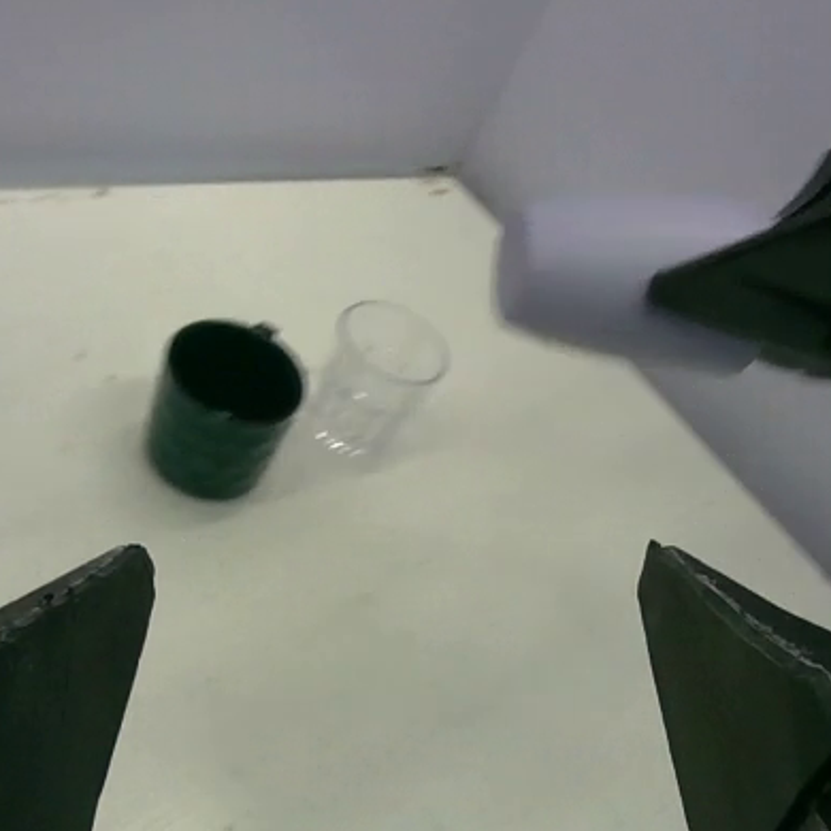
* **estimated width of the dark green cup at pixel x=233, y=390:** 8.1 centimetres
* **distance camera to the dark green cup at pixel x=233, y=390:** 56.5 centimetres
